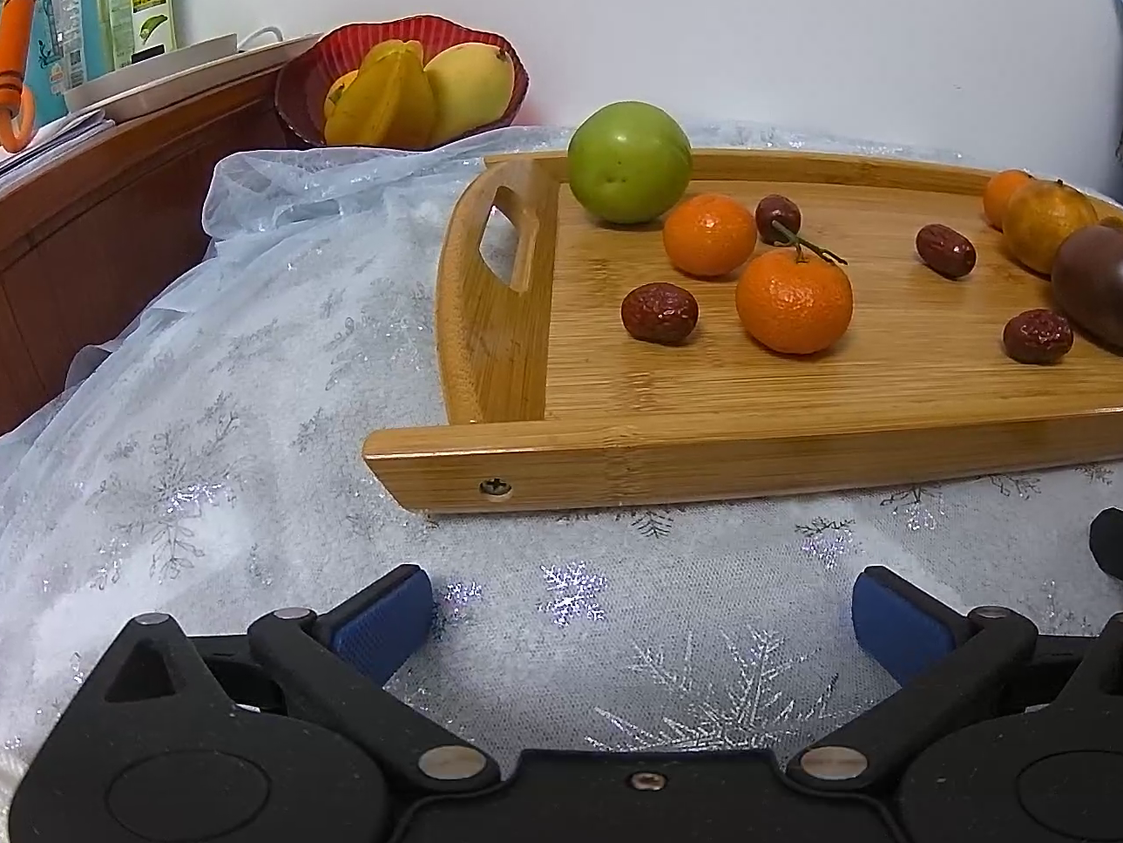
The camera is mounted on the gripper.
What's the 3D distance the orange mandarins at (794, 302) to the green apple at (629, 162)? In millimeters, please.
116 mm
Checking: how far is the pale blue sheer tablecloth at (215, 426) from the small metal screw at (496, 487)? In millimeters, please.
133 mm
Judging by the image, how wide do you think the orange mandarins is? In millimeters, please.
40 mm
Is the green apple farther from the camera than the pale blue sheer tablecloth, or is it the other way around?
the green apple
